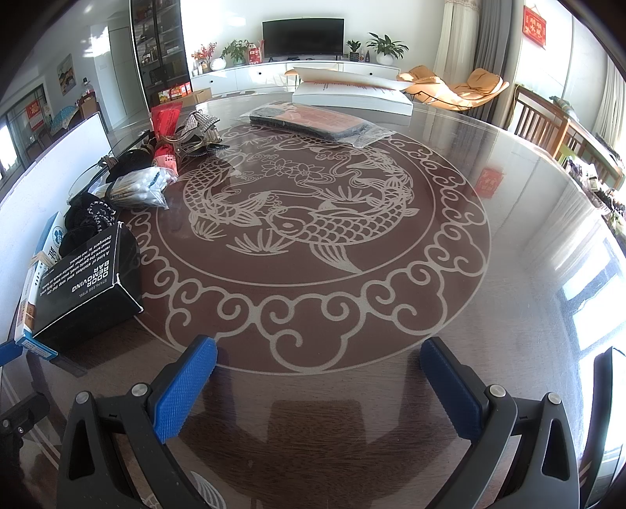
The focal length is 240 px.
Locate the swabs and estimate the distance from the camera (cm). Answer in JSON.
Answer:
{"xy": [141, 188], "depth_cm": 15.8}

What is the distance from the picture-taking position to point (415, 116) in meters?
0.338

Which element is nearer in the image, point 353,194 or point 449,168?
point 353,194

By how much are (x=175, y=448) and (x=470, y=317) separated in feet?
0.592

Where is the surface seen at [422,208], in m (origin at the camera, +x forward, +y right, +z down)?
(0.180, 0.087, -0.049)

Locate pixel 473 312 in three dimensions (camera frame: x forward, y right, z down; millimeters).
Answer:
(125, 97, 27)

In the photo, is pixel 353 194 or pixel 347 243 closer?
pixel 347 243

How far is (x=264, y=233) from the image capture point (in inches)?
6.37

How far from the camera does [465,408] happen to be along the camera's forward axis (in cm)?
6.2

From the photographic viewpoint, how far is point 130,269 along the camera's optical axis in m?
0.121

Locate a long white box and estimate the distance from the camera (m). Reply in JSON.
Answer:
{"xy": [352, 94], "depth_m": 0.323}

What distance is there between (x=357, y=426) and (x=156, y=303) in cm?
13.6

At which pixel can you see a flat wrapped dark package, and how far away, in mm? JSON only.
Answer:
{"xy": [317, 121], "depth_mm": 257}

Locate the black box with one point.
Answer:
[90, 282]

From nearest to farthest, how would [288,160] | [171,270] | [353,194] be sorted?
[171,270], [353,194], [288,160]

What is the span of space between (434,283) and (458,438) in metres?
0.094

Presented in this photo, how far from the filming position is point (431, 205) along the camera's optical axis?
18.3 centimetres

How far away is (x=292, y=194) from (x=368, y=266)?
88mm

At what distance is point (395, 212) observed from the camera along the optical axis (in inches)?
6.91

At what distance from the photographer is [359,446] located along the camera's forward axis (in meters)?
0.087

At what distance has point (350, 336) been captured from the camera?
11.9 cm
